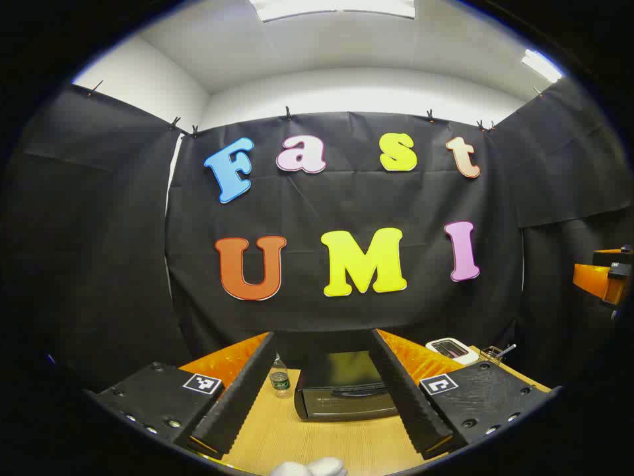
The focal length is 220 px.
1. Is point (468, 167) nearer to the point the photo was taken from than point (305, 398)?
no
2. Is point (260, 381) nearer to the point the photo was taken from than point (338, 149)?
yes
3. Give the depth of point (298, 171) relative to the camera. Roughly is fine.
about 90 centimeters
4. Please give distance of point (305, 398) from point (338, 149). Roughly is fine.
about 106 centimeters
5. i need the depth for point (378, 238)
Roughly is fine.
about 83 centimeters
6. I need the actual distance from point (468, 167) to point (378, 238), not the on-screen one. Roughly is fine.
about 66 centimeters
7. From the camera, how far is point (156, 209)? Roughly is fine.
about 72 centimeters
